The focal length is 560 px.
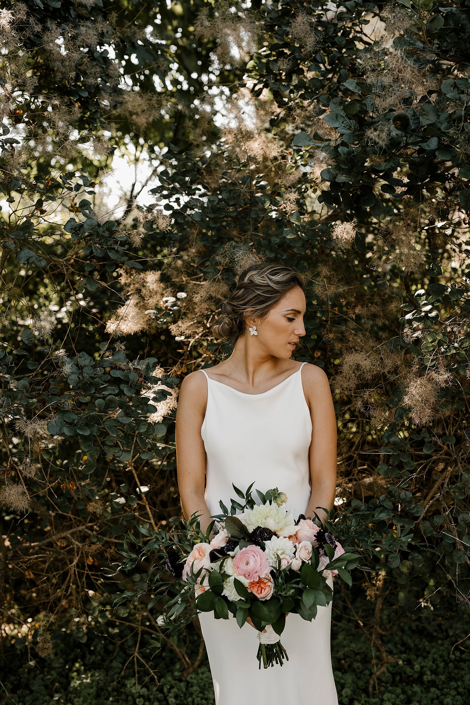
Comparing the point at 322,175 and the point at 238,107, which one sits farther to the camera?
the point at 238,107

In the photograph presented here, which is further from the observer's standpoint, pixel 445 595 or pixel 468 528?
pixel 445 595

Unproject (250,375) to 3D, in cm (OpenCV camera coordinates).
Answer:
(6, 9, 207)

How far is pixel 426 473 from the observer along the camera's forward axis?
2.59m

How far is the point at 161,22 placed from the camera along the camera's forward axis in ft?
9.52

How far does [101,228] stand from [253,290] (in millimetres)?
649

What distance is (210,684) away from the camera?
289 centimetres

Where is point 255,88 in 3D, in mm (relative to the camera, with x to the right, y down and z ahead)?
(105, -1333, 2820)

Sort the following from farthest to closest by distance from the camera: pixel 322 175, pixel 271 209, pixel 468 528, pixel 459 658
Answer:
pixel 459 658 → pixel 271 209 → pixel 468 528 → pixel 322 175

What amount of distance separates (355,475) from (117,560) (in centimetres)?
128

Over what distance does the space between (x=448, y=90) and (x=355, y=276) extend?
118 centimetres

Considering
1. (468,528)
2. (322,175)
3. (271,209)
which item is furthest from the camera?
(271,209)

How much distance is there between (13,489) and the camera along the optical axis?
2201mm

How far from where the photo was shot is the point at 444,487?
2.20 meters

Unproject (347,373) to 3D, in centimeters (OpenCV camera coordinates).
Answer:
(49, 9, 242)

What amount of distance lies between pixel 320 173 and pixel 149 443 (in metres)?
1.25

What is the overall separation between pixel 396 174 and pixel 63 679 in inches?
120

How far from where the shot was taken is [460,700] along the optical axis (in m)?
2.70

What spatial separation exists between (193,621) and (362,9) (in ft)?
9.96

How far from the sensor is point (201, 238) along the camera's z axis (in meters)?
2.57

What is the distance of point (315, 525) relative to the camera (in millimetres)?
1629

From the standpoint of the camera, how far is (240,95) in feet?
8.96

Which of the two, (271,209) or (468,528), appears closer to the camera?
(468,528)
